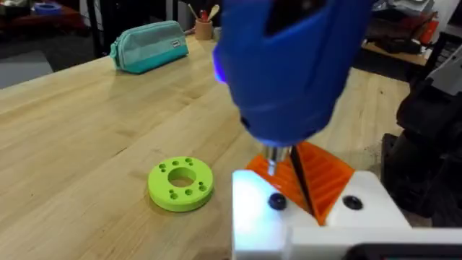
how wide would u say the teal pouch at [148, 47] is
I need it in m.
The teal pouch at [148, 47]: about 0.096 m.
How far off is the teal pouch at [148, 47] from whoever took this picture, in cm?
The teal pouch at [148, 47] sits about 61.4 cm away.
